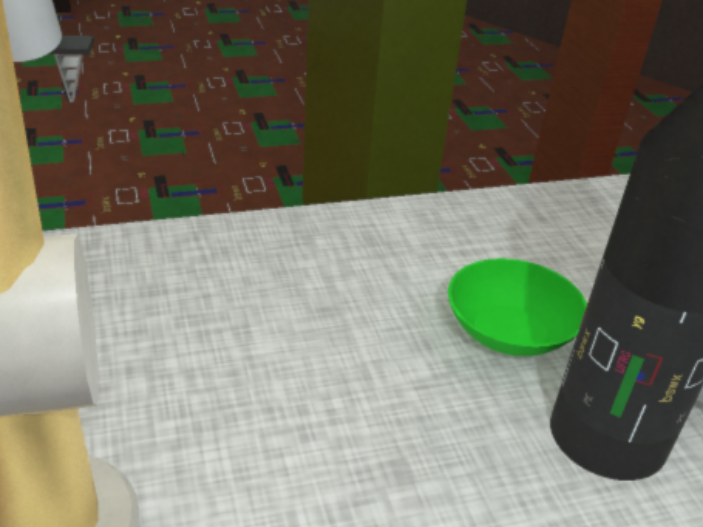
the bowl seen at (x=516, y=306)/the bottle seen at (x=682, y=257) closer to camera: The bottle
Euclidean the surface at (x=220, y=223)–the bottle seen at (x=682, y=257): 46.5 centimetres
distance from camera to the surface at (x=220, y=223): 79.1 centimetres
depth at the surface at (x=549, y=413): 61.0 centimetres
camera depth of the surface at (x=689, y=212): 43.7 centimetres
depth of the surface at (x=489, y=214): 83.8 centimetres
